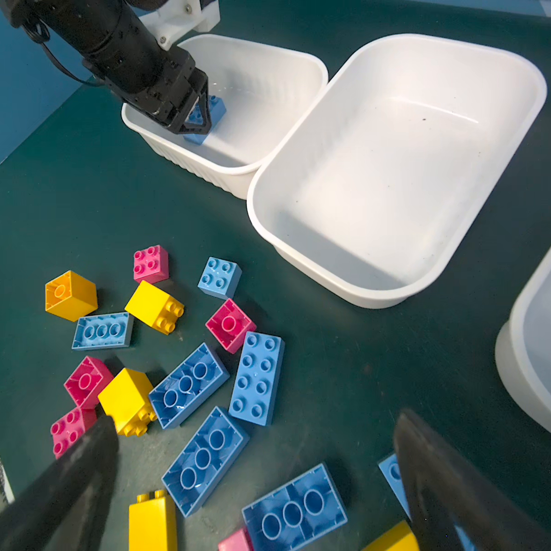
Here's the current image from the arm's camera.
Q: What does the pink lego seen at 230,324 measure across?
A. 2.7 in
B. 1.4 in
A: B
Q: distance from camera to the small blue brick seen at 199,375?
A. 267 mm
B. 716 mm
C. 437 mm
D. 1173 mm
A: A
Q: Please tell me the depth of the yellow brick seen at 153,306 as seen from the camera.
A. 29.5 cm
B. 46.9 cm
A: A
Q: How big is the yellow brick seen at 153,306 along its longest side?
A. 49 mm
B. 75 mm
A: A
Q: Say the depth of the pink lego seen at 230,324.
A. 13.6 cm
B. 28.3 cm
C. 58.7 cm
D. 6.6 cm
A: B
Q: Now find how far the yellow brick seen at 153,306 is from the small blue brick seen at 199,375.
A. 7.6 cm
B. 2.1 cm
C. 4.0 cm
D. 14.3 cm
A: A
